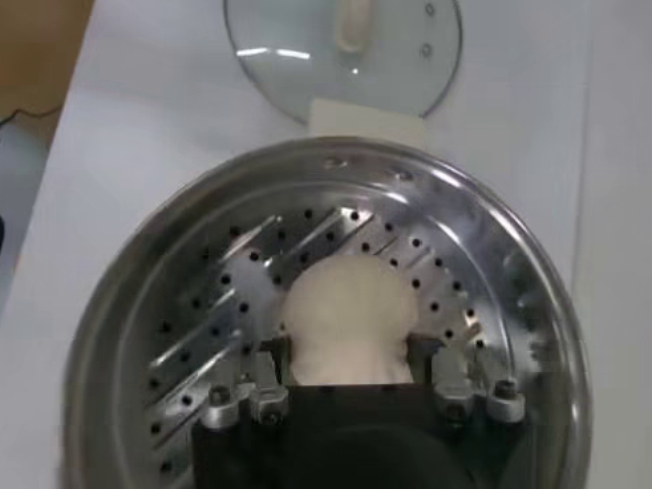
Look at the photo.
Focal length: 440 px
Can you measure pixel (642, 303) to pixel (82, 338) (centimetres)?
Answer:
57.7 cm
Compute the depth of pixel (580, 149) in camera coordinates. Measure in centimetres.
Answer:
54.0 cm
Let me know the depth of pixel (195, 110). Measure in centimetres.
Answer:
47.4 cm
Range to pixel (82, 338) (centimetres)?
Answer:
22.1 cm
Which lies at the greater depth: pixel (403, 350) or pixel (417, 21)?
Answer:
pixel (417, 21)
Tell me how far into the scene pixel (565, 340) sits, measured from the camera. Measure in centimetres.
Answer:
26.8 cm
